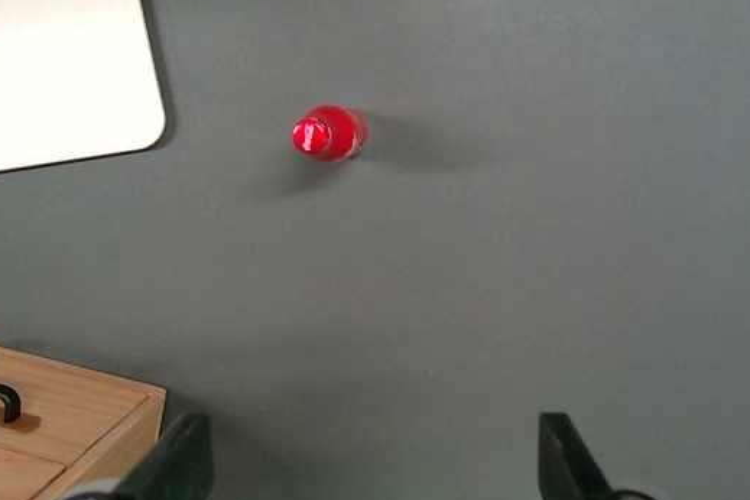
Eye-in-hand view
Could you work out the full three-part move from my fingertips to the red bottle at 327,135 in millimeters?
52 mm left / 92 mm up / 299 mm forward.
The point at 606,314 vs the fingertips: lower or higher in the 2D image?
Higher.
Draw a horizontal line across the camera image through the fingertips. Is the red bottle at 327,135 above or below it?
Above.
